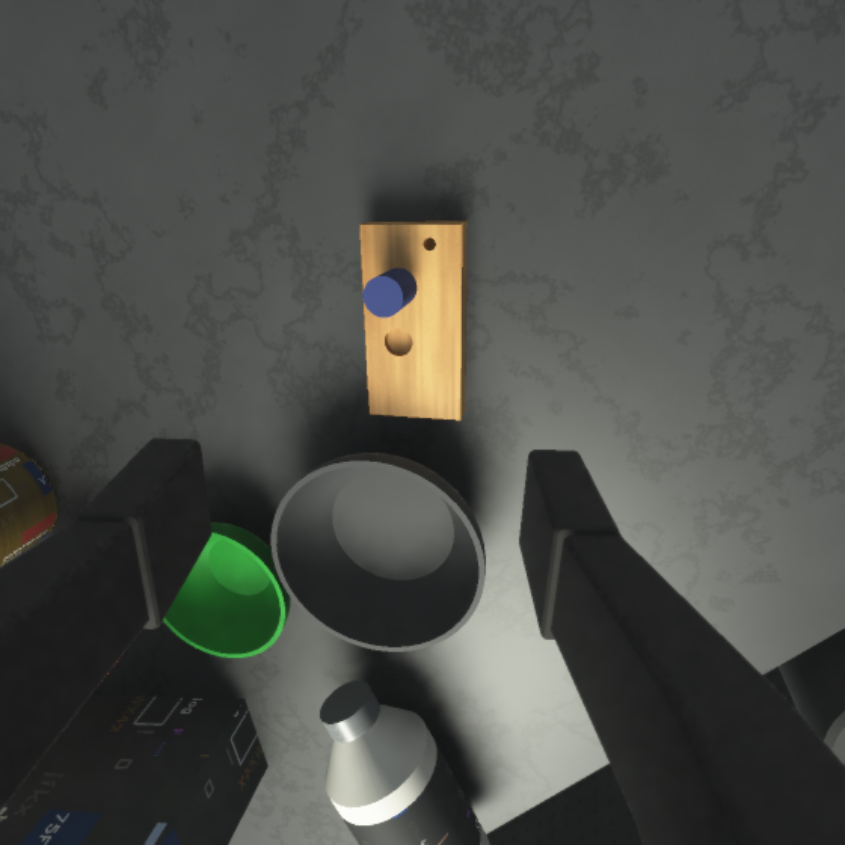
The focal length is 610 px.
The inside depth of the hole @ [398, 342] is 0.2 in.
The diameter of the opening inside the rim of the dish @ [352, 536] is 3.9 in.
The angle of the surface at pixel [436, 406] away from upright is 90°.
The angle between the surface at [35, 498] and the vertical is 0°.
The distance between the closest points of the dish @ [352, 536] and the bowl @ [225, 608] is 0.2 in.
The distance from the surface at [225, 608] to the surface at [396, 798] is 5.4 in.
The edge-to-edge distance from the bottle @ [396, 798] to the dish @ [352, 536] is 1.4 in.
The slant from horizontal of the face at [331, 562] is 47°.
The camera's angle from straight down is 25°.
